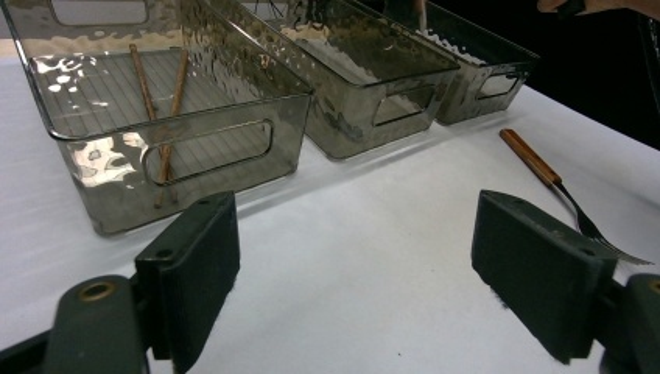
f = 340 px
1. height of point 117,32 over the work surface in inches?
0.9
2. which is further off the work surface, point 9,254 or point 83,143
point 83,143
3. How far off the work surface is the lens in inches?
7.3
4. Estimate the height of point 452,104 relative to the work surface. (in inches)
1.1
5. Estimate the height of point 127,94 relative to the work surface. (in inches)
0.0
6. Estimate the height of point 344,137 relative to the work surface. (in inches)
1.1
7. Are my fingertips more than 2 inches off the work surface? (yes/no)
Yes.
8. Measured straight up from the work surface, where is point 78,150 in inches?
2.6
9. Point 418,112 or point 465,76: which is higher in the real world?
point 465,76
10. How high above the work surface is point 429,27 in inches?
1.9
